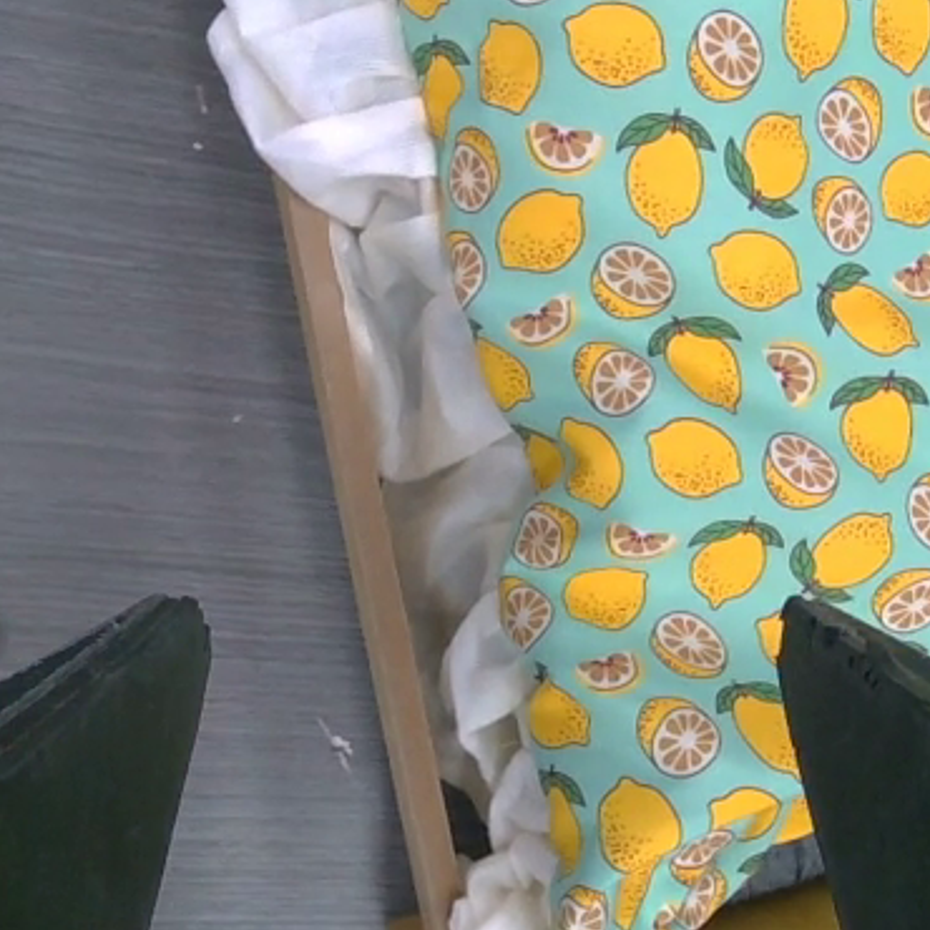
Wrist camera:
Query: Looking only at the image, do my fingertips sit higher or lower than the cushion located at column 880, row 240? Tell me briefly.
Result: The fingertips are lower in the image.
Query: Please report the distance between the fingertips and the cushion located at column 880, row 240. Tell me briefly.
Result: About 16.7 centimetres straight-line.
